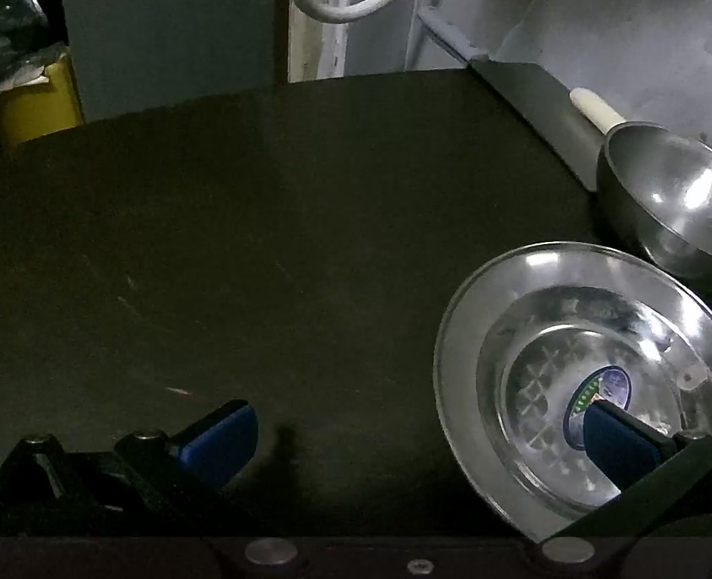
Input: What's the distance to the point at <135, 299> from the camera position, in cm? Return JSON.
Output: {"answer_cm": 22.5}
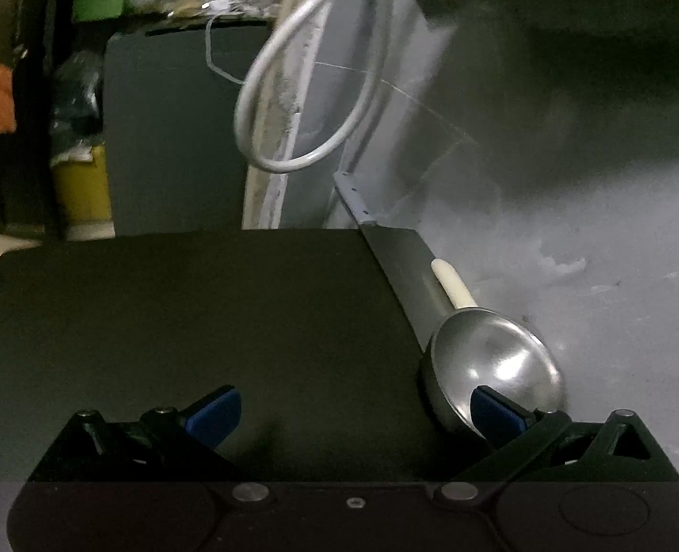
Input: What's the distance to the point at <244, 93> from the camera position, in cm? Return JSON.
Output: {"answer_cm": 35.9}
